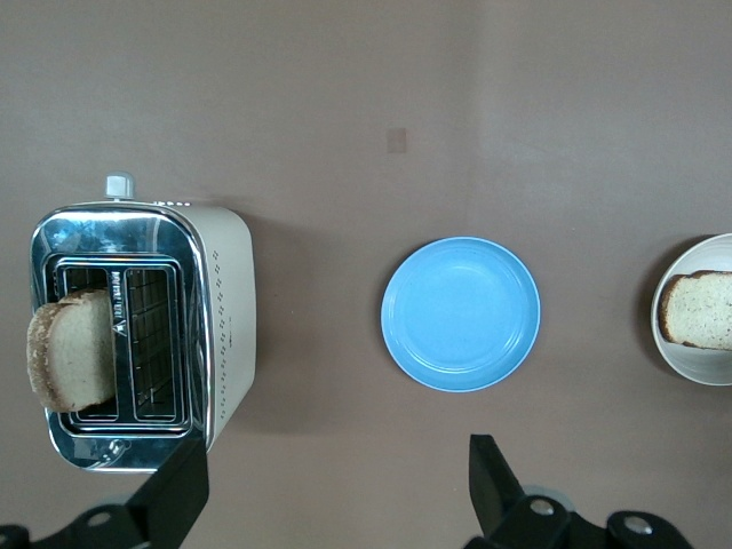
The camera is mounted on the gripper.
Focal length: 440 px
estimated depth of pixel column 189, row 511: 5.3 inches
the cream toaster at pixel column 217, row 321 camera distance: 16.1 inches
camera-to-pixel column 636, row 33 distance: 20.5 inches
